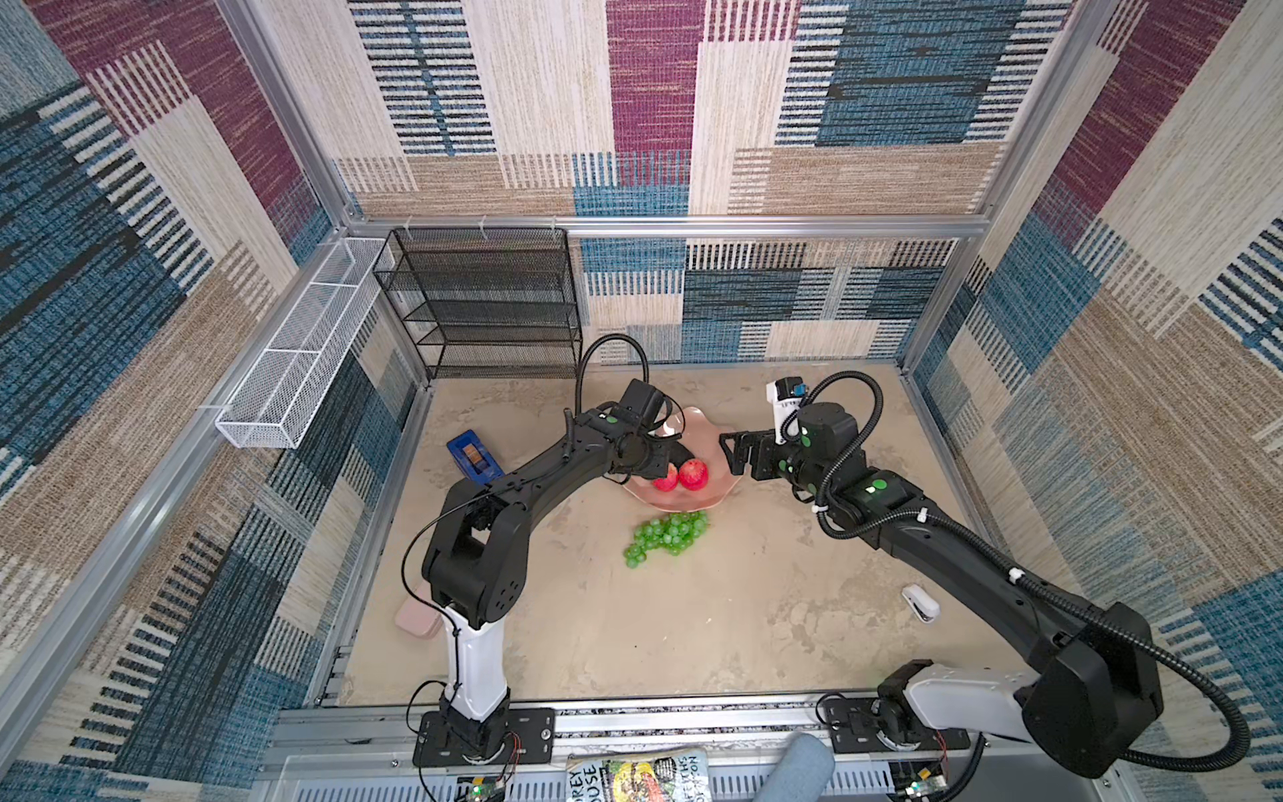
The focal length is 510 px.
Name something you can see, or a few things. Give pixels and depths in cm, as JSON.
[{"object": "green grape bunch", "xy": [672, 532], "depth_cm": 90.0}, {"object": "grey padded cylinder", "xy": [804, 768], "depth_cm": 69.6}]
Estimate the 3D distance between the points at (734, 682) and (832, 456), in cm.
42.4
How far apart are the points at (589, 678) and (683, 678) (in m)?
0.150
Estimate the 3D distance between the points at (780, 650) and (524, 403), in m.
0.741
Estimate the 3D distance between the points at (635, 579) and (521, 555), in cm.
43.0
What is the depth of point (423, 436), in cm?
112.0
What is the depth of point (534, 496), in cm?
54.3
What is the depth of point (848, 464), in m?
0.588
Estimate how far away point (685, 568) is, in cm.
91.5
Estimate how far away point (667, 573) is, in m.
0.921
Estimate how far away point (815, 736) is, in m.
0.741
